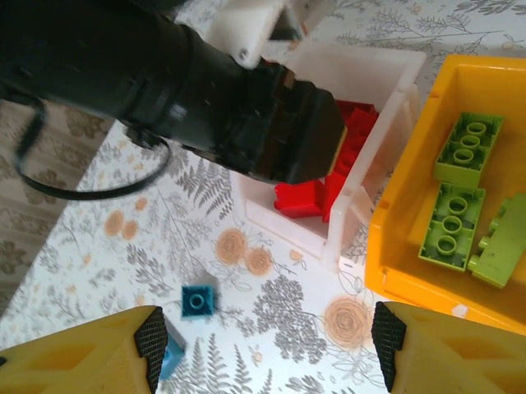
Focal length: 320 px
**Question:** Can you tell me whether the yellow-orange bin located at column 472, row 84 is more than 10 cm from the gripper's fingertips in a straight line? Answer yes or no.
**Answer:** Yes

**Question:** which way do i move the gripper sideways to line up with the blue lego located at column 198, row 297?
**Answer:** left

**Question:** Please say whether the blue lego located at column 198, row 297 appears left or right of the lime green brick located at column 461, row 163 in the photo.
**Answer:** left

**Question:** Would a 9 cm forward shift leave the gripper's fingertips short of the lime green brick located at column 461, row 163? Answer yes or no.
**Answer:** Yes

